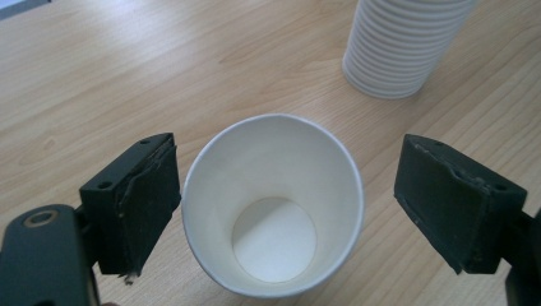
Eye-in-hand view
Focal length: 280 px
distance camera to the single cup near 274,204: 7.2 inches.
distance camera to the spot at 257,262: 6.6 inches.
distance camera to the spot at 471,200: 2.7 inches.
